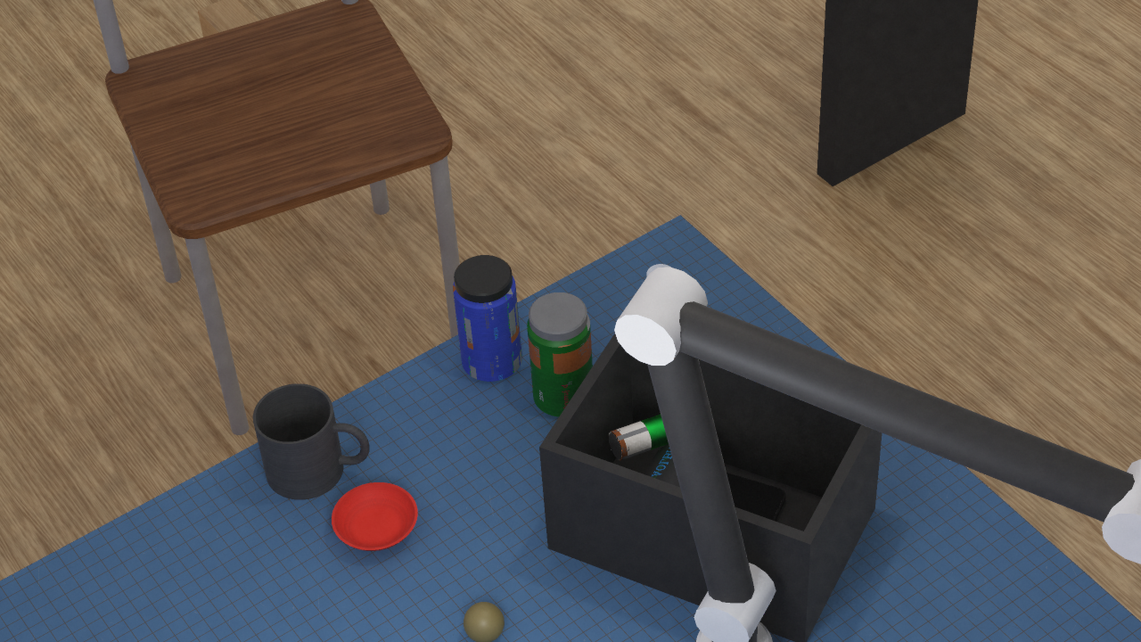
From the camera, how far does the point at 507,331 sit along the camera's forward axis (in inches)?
95.76

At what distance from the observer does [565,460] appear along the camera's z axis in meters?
2.186

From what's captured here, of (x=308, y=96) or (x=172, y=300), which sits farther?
(x=172, y=300)

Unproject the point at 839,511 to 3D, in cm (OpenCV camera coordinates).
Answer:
(27.3, 19.3, 216.5)

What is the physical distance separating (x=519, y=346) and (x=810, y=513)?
1.302 feet

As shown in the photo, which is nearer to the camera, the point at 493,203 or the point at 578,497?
the point at 578,497

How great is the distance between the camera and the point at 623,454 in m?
2.272

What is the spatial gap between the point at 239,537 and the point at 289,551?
0.061 meters

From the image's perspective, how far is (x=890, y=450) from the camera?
2.388 meters

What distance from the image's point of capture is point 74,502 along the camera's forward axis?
3308 millimetres

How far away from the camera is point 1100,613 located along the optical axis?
2222 mm

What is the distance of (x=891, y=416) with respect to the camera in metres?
1.795

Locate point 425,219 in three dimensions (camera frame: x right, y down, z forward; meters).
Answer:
(-0.252, -0.176, 3.715)

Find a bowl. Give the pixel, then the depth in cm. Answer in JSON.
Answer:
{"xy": [374, 516], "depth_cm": 235.1}

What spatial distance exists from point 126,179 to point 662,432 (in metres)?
1.819

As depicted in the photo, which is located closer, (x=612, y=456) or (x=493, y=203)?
(x=612, y=456)

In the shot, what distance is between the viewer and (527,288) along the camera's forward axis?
3587 mm

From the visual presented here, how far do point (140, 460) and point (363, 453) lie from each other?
1.097 m
